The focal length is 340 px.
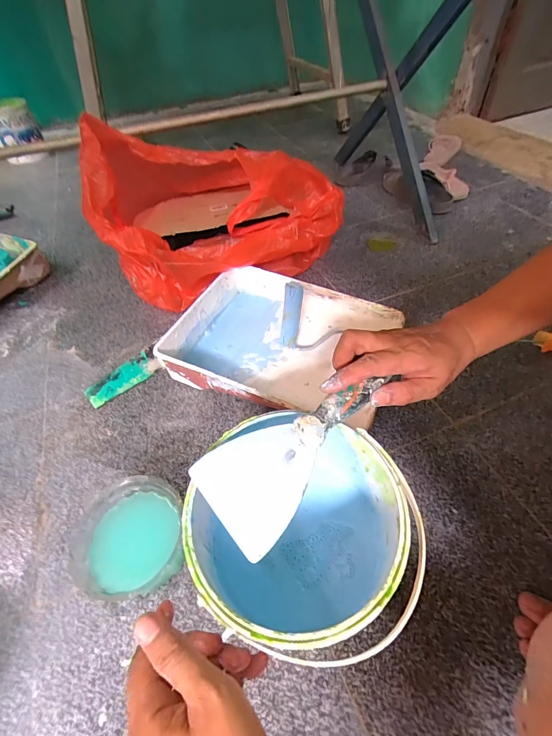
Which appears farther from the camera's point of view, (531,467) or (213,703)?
(531,467)

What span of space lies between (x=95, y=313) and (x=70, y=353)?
12.3cm

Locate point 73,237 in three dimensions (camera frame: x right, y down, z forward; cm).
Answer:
(-56.9, -36.6, 95.9)

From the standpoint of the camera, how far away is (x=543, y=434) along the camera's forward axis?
1.672ft

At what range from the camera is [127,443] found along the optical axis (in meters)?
0.538

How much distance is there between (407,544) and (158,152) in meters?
0.731

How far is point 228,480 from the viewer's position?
29.2 cm

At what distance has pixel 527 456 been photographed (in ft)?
1.607

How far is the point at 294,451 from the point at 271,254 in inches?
19.12

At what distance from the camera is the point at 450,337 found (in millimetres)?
324

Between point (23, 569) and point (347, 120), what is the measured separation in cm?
167.2

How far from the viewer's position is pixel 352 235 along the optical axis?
0.876 meters

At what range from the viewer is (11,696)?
356 millimetres

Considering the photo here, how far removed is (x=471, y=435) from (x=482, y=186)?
34.71 inches

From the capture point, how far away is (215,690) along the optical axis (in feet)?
0.637

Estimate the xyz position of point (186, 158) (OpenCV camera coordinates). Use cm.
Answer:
(-17.6, -41.0, 66.8)

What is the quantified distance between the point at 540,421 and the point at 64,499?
0.718 metres

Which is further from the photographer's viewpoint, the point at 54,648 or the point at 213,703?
the point at 54,648

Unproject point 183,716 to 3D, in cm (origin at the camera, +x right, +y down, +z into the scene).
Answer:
(-5.3, 19.8, 19.4)

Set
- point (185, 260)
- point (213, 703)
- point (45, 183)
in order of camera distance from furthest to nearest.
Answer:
1. point (45, 183)
2. point (185, 260)
3. point (213, 703)

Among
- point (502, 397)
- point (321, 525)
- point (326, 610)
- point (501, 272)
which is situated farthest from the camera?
point (501, 272)

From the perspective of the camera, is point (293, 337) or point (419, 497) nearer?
point (419, 497)

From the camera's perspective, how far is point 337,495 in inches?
15.17
